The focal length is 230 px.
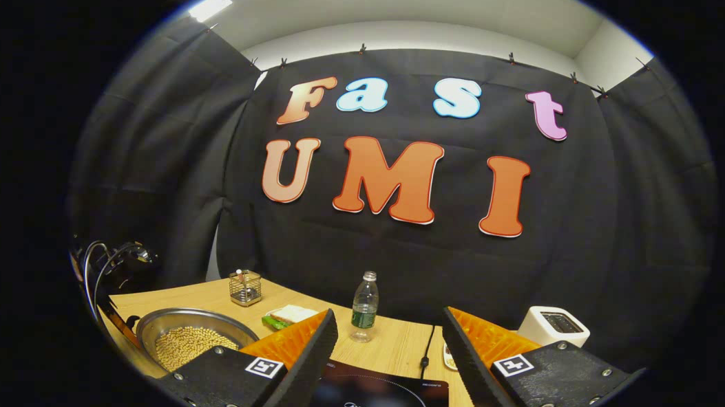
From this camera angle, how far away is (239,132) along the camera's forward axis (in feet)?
3.384

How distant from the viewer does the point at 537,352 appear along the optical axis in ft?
0.166

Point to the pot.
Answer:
(194, 337)

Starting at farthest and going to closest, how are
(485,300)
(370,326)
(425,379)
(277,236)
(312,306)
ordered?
(277,236) > (312,306) > (485,300) > (370,326) > (425,379)

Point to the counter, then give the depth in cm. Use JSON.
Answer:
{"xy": [394, 348], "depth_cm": 46.7}

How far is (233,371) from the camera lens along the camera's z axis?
0.169ft

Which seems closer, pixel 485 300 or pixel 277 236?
pixel 485 300

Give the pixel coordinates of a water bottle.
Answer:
[365,305]

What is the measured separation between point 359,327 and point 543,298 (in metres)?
0.609

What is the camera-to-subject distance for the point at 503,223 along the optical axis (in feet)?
1.961

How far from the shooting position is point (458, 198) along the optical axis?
65.7 cm

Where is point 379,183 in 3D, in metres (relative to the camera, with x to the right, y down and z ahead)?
(0.057, -0.075, 0.748)

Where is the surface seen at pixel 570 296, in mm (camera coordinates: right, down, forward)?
(710, 334, 461)

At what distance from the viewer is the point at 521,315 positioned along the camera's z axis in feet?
1.707

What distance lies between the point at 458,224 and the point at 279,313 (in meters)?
0.612

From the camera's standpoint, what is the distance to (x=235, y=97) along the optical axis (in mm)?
960

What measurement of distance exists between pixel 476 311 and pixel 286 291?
71.7 centimetres

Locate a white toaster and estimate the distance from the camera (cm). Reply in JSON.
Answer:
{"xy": [552, 325], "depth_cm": 28.4}

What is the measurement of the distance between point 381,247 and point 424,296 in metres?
0.232

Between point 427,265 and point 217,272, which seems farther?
point 217,272

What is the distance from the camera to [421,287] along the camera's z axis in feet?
2.170
